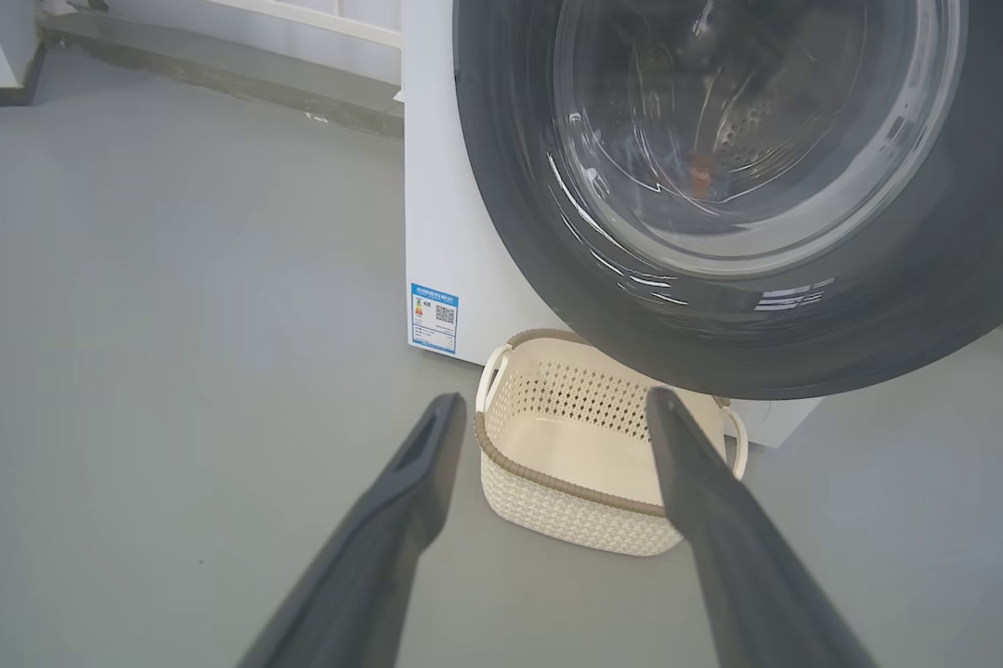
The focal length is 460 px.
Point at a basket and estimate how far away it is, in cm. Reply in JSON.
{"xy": [568, 501], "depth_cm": 41.1}
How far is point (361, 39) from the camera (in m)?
1.092
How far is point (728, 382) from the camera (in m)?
0.421
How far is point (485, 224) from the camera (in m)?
0.509
